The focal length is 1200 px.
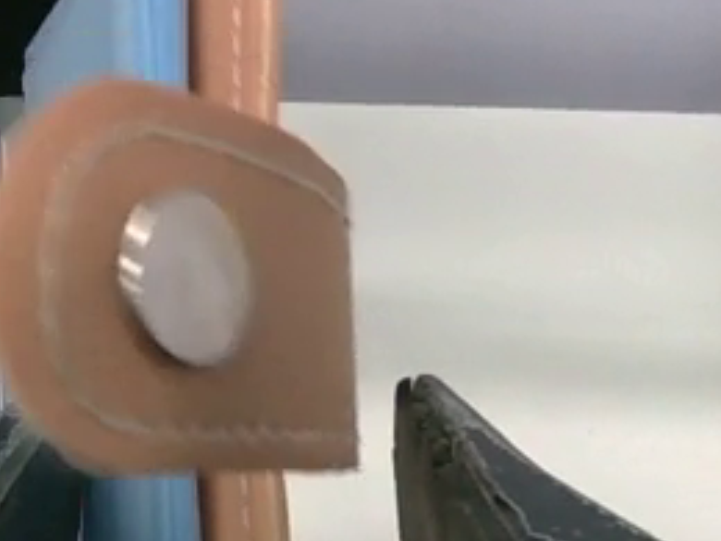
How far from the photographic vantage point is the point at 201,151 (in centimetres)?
8.8

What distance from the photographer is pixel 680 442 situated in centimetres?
62.5

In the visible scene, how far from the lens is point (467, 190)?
0.72 m

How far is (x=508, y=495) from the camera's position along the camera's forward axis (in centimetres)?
10.4

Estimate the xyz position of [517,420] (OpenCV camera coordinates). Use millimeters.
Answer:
(78, 76, 622)

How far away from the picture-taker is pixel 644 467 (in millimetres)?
613

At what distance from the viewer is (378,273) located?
67.2cm

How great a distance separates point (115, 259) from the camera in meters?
0.08

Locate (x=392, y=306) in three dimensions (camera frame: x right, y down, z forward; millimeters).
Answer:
(16, 20, 659)

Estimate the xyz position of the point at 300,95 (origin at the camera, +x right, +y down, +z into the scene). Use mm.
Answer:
(-41, -116, 794)

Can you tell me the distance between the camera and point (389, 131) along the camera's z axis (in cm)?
74.1

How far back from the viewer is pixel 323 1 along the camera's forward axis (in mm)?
737
